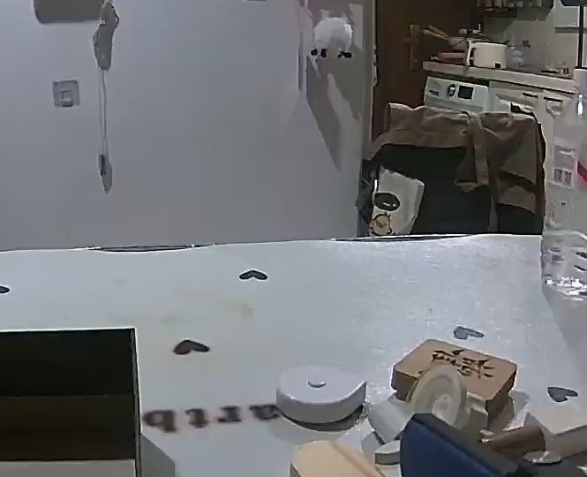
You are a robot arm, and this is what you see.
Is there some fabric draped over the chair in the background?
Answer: Yes, brown fabric.
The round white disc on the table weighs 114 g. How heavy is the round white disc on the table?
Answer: The round white disc weighs 114 g.
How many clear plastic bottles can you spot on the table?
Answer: There is one clear plastic bottle.
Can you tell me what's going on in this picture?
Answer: A white table printed with dark hearts holds a dark open box, a clear bottle and a pile of small objects, with a clothes-draped chair and a kitchen area behind it.
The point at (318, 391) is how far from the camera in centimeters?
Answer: about 40.9 cm
